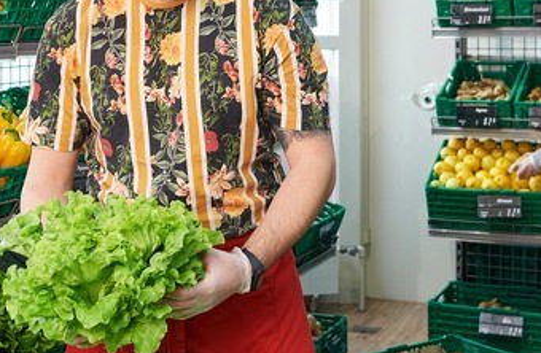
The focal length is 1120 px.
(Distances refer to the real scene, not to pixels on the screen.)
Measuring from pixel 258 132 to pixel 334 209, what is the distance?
2.58 meters

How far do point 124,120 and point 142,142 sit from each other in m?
0.06

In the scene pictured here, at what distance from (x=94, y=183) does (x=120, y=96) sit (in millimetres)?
283

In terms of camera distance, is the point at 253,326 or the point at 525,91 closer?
the point at 253,326

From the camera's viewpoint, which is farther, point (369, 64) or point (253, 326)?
point (369, 64)

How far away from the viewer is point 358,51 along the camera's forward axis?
687 centimetres

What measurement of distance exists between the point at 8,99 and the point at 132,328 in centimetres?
215

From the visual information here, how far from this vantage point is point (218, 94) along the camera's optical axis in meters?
2.41

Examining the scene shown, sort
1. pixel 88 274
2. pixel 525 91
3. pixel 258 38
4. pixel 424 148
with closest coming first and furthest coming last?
pixel 88 274 < pixel 258 38 < pixel 525 91 < pixel 424 148

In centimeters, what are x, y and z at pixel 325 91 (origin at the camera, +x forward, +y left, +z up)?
(247, -12, 19)

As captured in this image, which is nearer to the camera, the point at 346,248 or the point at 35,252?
the point at 35,252

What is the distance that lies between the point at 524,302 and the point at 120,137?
3988mm

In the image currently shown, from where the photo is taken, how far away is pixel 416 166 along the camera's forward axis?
6.97 meters

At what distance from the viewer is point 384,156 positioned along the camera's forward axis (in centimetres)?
704

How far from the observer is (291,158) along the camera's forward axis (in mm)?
2449

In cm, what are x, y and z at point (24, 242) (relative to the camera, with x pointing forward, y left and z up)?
(205, 45, -12)

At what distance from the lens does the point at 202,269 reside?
2.02 m

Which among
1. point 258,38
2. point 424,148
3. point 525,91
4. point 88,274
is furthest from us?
point 424,148

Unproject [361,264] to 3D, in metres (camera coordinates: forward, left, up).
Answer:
(6.93, -0.56, -0.54)

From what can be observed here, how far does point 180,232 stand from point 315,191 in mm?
545

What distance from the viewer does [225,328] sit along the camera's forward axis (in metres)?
2.43

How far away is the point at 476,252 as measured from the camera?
20.7 ft

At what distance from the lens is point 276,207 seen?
2.37 meters
